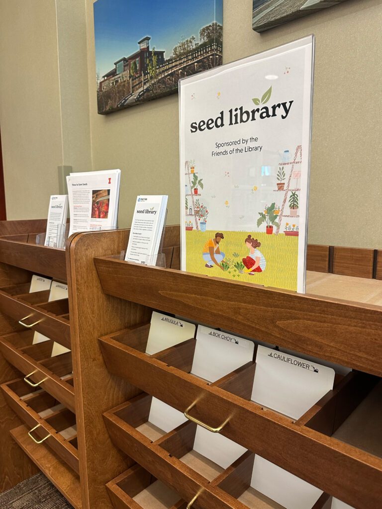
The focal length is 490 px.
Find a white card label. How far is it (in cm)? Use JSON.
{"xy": [289, 381], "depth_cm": 76.6}
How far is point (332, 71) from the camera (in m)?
0.959
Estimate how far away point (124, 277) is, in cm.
82.9
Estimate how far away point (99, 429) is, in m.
0.938
